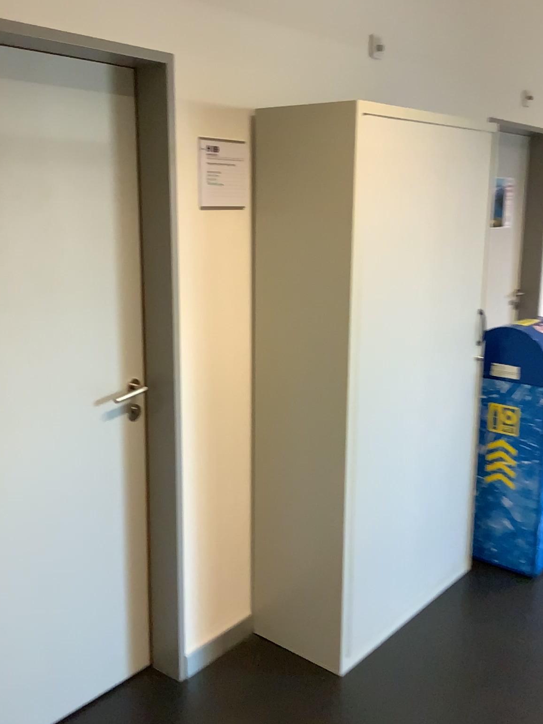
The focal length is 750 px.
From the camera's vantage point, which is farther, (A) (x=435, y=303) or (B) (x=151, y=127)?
(A) (x=435, y=303)

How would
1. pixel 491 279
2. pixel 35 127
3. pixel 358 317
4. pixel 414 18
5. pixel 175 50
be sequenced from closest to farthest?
pixel 35 127, pixel 175 50, pixel 358 317, pixel 414 18, pixel 491 279

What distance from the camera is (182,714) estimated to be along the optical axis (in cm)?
241

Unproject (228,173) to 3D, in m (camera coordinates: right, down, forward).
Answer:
(-0.14, -0.62, 2.44)

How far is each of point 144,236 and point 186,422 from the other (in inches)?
24.0

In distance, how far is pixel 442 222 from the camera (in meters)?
2.73

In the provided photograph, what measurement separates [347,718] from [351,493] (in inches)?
27.2

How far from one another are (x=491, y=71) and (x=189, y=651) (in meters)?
3.11

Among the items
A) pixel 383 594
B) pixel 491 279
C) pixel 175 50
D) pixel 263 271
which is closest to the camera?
pixel 175 50

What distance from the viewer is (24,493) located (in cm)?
214

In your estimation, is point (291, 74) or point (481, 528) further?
point (481, 528)

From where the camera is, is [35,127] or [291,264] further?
[291,264]

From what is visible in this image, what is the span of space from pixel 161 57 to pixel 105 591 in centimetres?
167

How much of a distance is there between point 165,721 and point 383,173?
6.07ft

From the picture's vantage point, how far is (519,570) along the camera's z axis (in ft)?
10.8

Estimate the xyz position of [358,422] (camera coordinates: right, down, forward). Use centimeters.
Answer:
(28, 20, 243)

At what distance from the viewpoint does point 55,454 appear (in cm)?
221

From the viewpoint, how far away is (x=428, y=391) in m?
2.84

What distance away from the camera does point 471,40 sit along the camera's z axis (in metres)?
3.58

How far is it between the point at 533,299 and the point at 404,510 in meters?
2.54

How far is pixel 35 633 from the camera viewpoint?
2251mm

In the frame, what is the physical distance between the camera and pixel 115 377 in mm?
2352

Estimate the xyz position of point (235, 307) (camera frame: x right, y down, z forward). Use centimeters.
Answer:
(-12, -19, 258)
